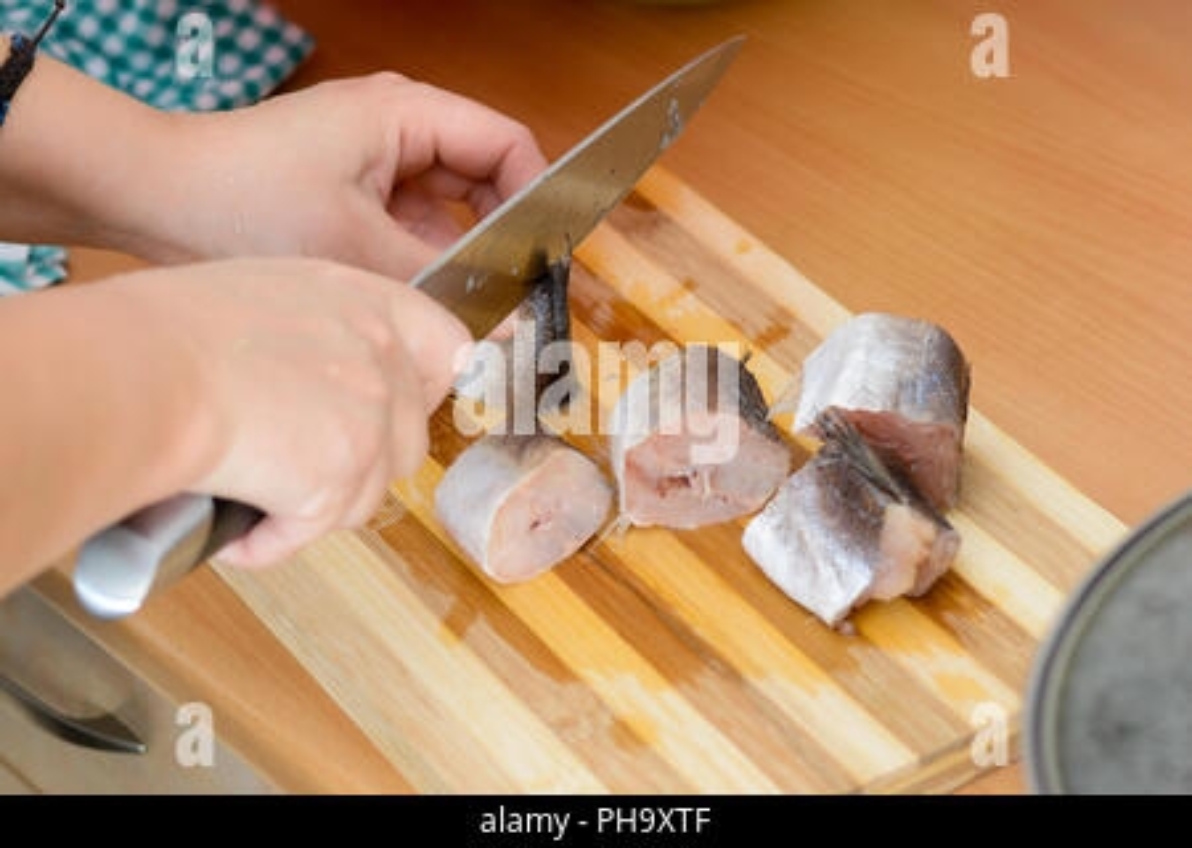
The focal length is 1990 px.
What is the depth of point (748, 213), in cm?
80.6
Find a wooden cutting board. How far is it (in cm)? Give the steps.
Position in the image: (684, 600)
Opposite edges: (279, 632), (1121, 528)
Size in the image = sqrt((1121 - 279)^2 + (632 - 528)^2) = 848 px
True size ≈ 29.2 cm
Depth = focal length * true size / size in the image = 1990 * 29.2 / 848 = 68.5 cm
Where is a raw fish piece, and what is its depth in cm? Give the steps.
Position in the image: (848, 531)
Opposite edges: (761, 512), (954, 555)
Size in the image = sqrt((954 - 761)^2 + (555 - 512)^2) = 198 px
True size ≈ 6.8 cm
Depth = focal length * true size / size in the image = 1990 * 6.8 / 198 = 68.3 cm
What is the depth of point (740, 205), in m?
0.810
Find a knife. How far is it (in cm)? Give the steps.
Position in the image: (456, 287)
Opposite edges: (86, 605), (743, 43)
Size in the image = sqrt((743 - 86)^2 + (605 - 43)^2) = 865 px
True size ≈ 29.8 cm
Depth = focal length * true size / size in the image = 1990 * 29.8 / 865 = 68.6 cm
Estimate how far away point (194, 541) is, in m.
0.579
